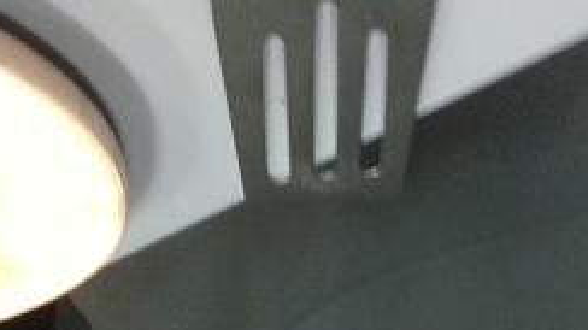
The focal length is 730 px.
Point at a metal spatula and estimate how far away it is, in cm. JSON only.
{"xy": [256, 10], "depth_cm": 14.2}
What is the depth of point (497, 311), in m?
0.31
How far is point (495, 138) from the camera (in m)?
0.35
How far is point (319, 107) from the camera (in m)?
0.17
